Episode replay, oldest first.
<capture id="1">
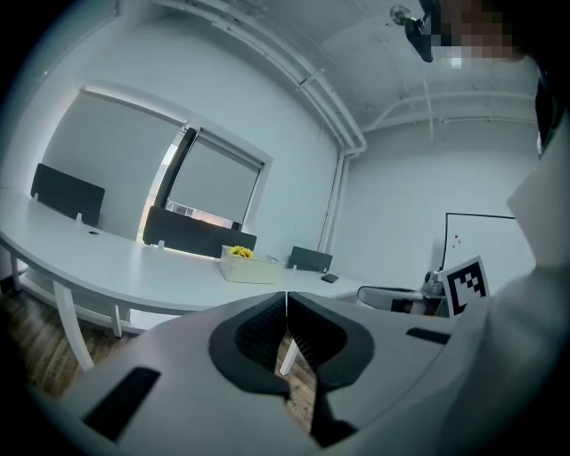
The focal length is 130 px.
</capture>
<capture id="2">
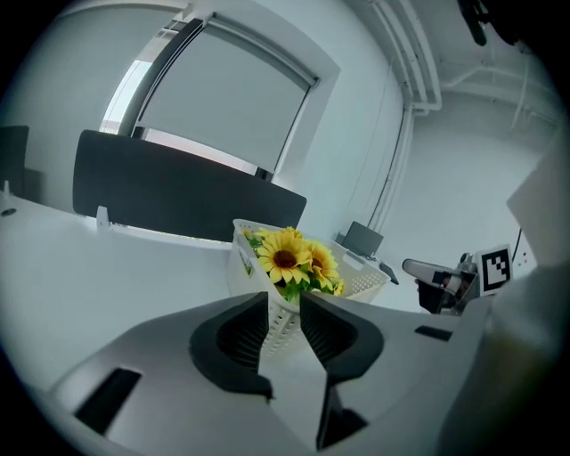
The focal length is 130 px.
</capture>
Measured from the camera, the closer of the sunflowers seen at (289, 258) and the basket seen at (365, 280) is the sunflowers.
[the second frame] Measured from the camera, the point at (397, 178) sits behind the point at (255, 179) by 72 cm.
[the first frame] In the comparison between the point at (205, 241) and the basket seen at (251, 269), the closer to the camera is the basket seen at (251, 269).
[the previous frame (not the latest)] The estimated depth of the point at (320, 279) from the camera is 126 cm.
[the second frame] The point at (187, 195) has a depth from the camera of 31 cm.
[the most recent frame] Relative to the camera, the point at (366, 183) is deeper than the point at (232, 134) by 40 cm.
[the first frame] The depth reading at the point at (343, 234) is 189 cm.
